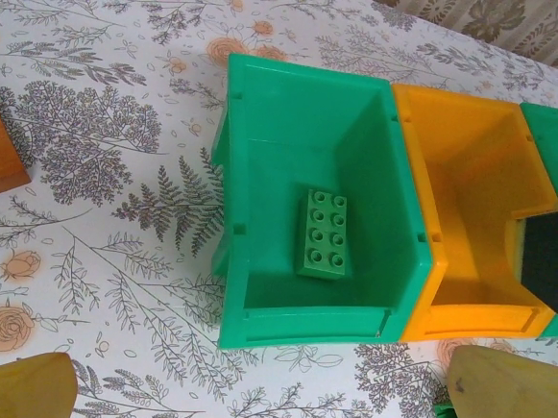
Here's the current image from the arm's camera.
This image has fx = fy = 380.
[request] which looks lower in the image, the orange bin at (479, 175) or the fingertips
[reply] The fingertips
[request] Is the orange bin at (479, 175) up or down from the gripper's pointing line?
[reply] Down
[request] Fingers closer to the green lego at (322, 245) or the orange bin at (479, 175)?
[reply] The green lego
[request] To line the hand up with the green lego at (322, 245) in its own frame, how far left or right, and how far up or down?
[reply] Right by 0.047 m, down by 0.056 m
